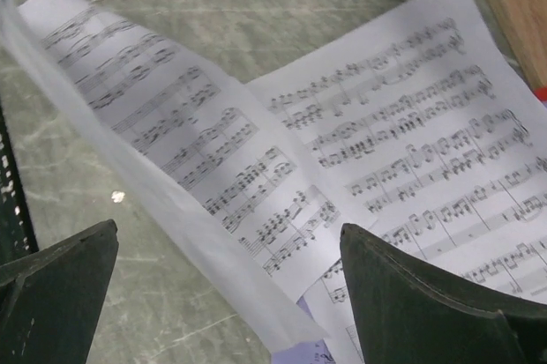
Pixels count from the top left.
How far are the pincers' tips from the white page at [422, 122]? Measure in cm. 20.3cm
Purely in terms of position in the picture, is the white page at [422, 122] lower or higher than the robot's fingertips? higher
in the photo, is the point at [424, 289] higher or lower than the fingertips lower
